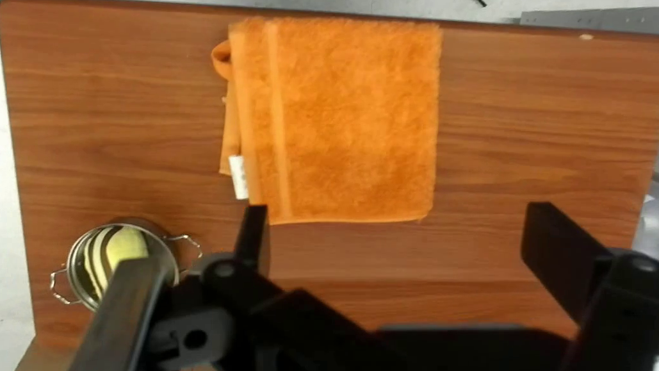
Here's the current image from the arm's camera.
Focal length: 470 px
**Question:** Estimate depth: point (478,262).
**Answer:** ~18 in.

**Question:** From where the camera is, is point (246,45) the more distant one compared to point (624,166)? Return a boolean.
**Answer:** False

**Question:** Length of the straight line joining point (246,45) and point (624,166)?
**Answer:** ~14 in.

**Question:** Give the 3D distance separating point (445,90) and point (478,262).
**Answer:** ~7 in.

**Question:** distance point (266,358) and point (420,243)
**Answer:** ~15 in.

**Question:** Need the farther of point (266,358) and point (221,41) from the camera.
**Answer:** Point (221,41).

